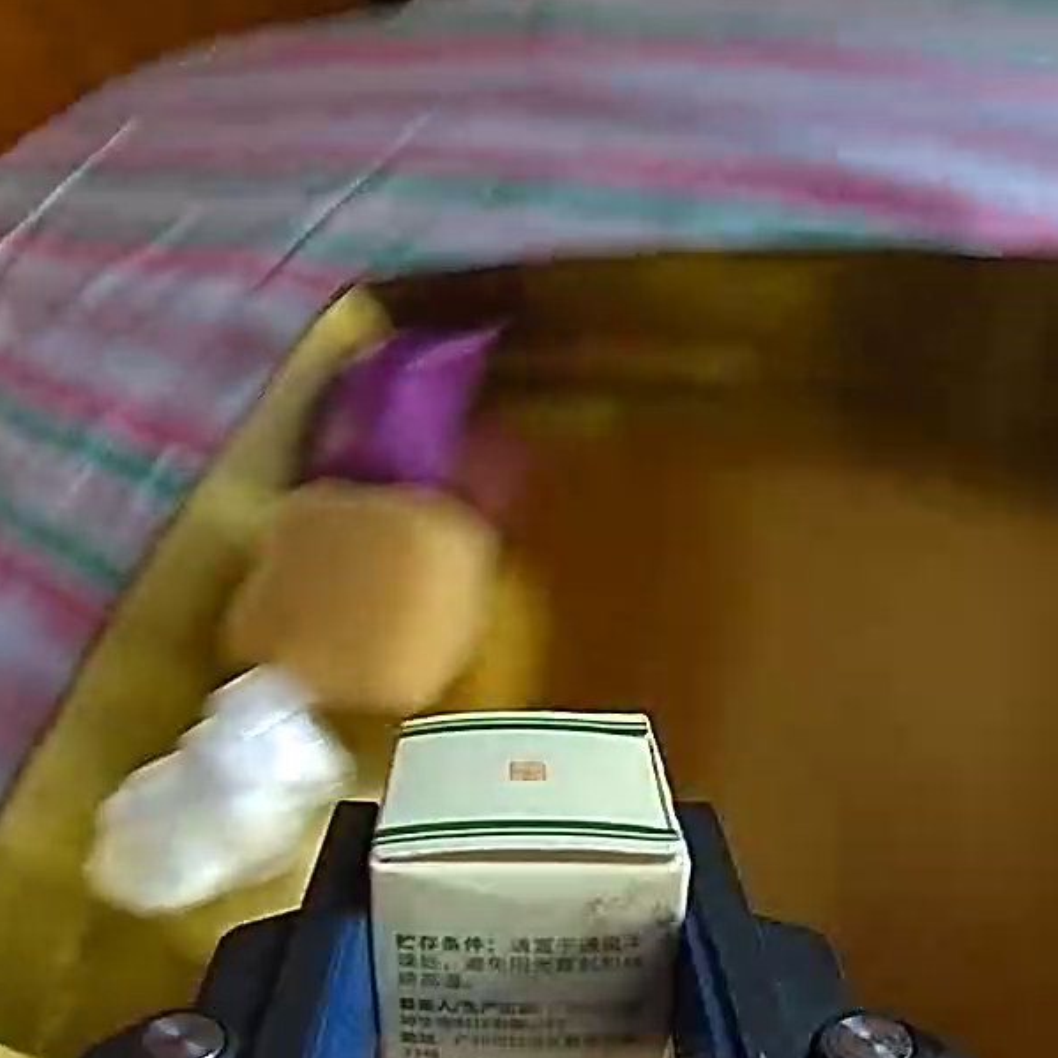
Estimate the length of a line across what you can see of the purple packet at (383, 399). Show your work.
Actual span ~ 4.6 cm
Edges: (325, 394), (471, 409)
Apparent span = sqrt((471 - 325)**2 + (409 - 394)**2) = 147 px
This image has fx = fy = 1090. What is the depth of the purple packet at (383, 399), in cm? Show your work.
Distance from the camera = focal length * actual span / apparent span = 1090 * 4.6 / 147 = 34.1 cm
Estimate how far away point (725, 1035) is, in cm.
8.0
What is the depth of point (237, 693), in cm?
26.6
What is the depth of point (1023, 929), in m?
0.20
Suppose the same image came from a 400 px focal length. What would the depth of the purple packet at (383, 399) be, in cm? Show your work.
Distance from the camera = focal length * actual span / apparent span = 400 * 4.6 / 147 = 12.5 cm
